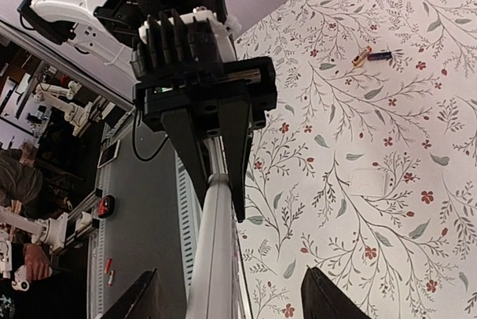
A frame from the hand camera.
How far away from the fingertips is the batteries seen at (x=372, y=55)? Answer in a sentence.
The gap between the jaw tips and the batteries seen at (x=372, y=55) is about 0.42 metres.
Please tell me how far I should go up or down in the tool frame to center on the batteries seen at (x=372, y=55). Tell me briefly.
Move the gripper 0.06 metres up.
